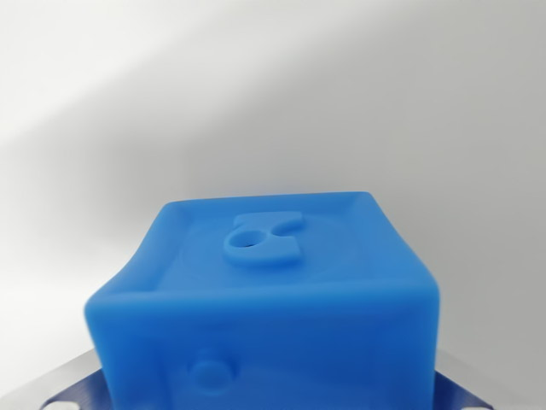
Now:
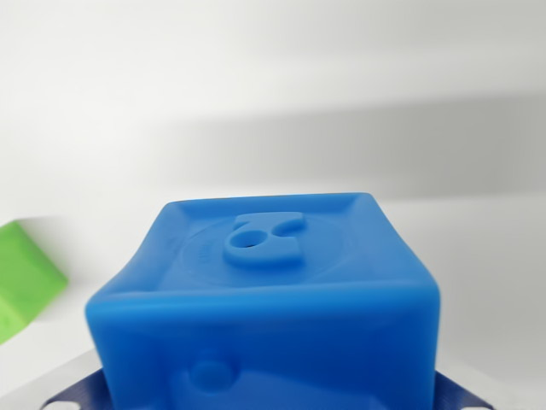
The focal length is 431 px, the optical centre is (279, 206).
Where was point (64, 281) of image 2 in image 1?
out of view
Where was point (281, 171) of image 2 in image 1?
out of view
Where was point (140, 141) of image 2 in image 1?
out of view
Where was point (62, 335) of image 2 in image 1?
out of view
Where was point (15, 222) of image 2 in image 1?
out of view
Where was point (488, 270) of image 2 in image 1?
out of view
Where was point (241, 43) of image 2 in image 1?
out of view
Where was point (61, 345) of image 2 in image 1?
out of view
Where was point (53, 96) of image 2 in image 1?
out of view
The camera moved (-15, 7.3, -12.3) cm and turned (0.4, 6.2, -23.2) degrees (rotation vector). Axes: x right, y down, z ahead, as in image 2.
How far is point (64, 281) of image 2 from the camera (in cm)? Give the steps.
Match in image 1: out of view, so can't triangulate
Estimated depth ~ 29.7 cm
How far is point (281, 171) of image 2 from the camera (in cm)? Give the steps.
Match in image 1: out of view, so can't triangulate
Estimated depth ~ 27.5 cm
